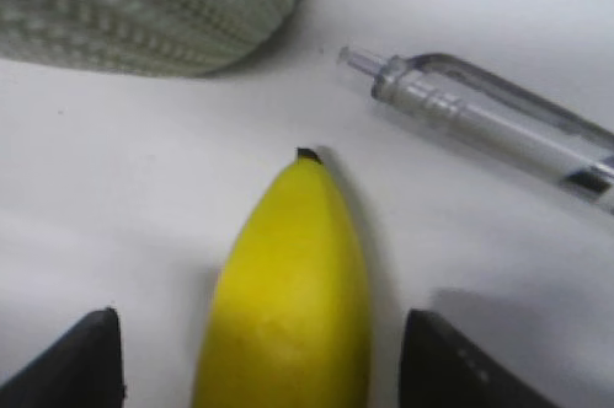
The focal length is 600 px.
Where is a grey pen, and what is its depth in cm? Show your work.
Pixel: (457, 97)
Opposite edges: (483, 151), (514, 85)
Apparent span = √((514 − 483)² + (151 − 85)²) = 73 px
Real span ≈ 1.5 cm
Distance = focal length × real span ÷ apparent span = 600 × 1.5 ÷ 73 = 12.3 cm
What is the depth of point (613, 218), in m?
0.118
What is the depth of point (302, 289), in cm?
10.8
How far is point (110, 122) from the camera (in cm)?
16.1
